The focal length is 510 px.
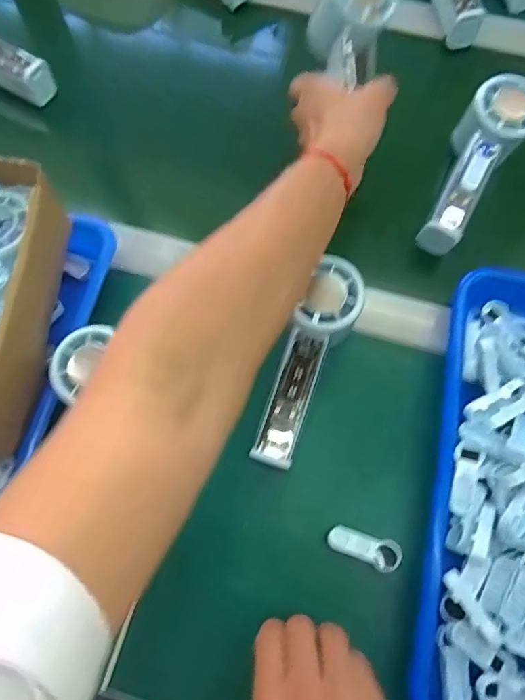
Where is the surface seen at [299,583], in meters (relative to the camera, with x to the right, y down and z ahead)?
(0.028, 0.176, 0.384)

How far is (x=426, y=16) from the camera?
51.6 centimetres

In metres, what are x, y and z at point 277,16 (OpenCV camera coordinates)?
(0.017, -0.383, 0.593)

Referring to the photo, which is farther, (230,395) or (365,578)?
(365,578)

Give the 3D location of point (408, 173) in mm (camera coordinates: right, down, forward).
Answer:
(173, -209, 606)

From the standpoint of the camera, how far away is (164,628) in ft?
1.195

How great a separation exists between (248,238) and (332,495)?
0.732 feet

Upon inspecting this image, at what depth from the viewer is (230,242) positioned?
0.864ft

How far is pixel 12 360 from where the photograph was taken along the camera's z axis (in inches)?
13.76

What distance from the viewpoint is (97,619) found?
162 mm

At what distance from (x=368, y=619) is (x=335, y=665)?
0.276 feet

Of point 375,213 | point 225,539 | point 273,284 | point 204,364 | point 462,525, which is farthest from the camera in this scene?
point 375,213

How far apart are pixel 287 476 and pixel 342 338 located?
119 millimetres

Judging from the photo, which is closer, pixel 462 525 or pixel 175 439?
pixel 175 439

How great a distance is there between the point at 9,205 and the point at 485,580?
1.421ft

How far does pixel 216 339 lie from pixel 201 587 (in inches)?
8.81

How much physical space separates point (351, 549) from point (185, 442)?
0.636ft

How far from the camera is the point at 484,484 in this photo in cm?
36.2

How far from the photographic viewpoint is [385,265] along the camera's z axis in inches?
25.81

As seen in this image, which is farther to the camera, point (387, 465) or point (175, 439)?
point (387, 465)

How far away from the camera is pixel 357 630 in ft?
1.202

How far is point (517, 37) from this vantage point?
52.5 centimetres

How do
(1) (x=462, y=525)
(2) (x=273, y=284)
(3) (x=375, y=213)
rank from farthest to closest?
(3) (x=375, y=213) → (1) (x=462, y=525) → (2) (x=273, y=284)
